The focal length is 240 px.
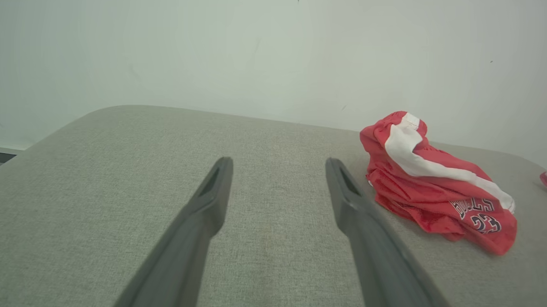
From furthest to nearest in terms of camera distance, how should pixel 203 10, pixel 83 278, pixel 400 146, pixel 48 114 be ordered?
pixel 48 114 → pixel 203 10 → pixel 400 146 → pixel 83 278

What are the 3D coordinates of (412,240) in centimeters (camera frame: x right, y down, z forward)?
(14.8, 9.3, 25.3)

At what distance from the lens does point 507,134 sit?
0.747 meters

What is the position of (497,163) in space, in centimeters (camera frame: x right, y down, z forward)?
(45.3, 2.0, 46.4)

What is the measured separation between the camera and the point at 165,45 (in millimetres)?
570

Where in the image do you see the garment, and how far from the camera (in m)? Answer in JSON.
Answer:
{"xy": [435, 187], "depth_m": 0.252}

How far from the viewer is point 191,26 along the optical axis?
55.1 centimetres

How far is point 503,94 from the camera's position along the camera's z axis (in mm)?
677

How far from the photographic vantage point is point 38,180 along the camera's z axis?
257 mm

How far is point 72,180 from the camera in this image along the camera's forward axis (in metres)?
0.262

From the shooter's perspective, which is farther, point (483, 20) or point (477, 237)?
point (483, 20)

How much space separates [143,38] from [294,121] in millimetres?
452

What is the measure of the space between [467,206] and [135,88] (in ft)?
2.403

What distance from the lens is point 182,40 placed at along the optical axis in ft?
1.860

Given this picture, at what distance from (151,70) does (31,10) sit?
1.033 ft

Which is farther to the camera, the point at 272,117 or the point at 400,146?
the point at 272,117

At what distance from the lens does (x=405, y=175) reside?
10.13 inches

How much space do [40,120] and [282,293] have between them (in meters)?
0.867
